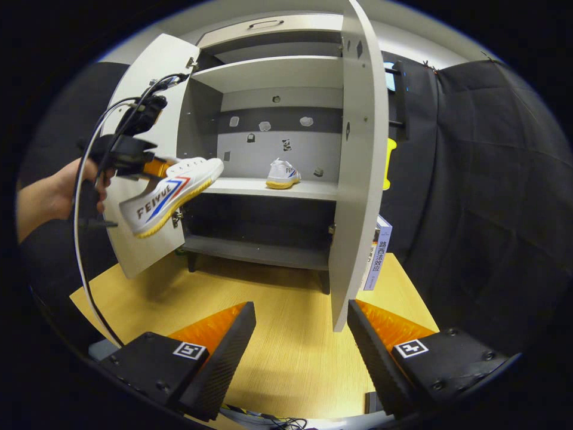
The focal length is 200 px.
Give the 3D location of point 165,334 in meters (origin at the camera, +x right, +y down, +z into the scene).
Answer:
(-0.309, 0.326, 0.305)

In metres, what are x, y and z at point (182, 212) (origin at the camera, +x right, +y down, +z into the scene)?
(-0.331, -0.009, 0.540)

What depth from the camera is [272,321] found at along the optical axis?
41.0 cm

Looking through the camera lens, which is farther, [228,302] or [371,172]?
[228,302]

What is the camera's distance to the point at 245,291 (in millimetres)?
520

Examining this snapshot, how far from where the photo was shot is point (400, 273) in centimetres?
59.5

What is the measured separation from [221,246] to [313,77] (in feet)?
2.320

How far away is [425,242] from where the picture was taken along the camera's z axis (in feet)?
2.731

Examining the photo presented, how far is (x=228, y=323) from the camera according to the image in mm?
101

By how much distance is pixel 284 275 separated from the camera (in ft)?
1.998

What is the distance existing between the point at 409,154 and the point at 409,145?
5.8 cm

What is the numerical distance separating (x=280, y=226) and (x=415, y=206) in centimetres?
73.7

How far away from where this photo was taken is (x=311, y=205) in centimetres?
74.8

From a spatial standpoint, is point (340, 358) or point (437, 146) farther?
point (437, 146)

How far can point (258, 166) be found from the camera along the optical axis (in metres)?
0.719

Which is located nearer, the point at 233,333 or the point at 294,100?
the point at 233,333

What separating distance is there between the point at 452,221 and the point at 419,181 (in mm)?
300

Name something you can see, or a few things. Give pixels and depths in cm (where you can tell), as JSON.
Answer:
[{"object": "cable", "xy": [76, 240]}, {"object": "book", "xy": [376, 259], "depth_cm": 50.3}]
